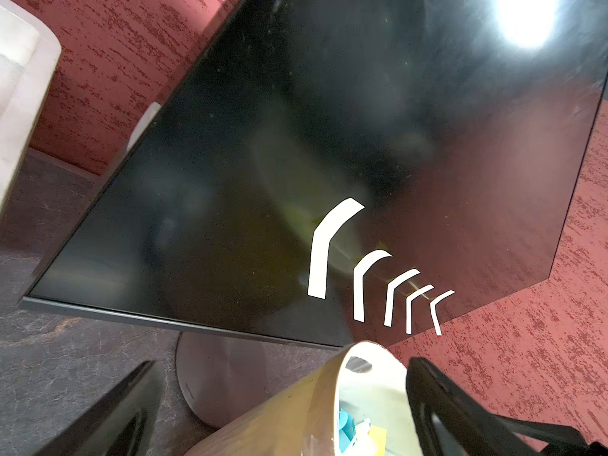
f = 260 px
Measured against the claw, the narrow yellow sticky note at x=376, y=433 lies right.
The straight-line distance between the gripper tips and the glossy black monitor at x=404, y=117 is 12.6 centimeters.
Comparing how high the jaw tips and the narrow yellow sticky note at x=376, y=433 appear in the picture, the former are higher.
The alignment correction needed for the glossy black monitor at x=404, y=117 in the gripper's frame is 6.2 centimeters right and 7.5 centimeters up.
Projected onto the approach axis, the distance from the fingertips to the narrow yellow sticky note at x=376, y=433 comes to 10.6 centimeters.
